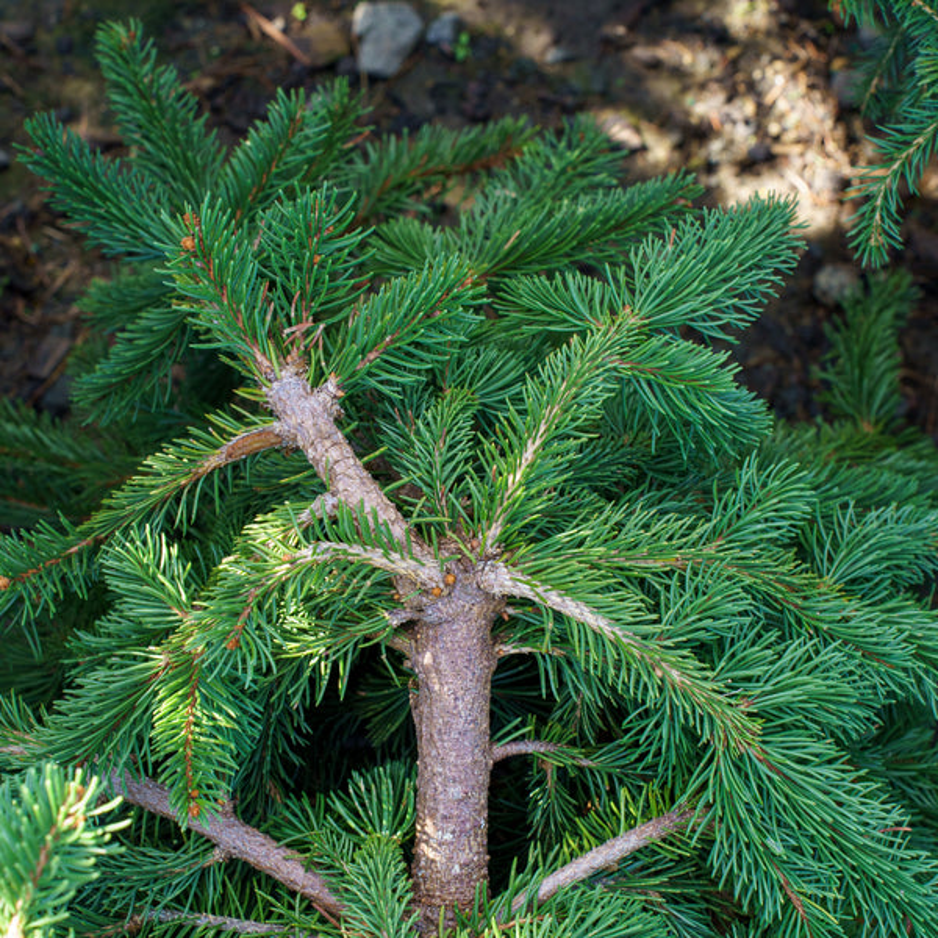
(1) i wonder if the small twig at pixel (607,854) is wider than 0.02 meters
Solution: no
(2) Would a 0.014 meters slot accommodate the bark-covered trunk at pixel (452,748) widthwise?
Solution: no
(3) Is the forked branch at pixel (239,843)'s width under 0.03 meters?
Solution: yes
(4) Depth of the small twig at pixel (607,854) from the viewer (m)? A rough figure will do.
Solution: 0.52
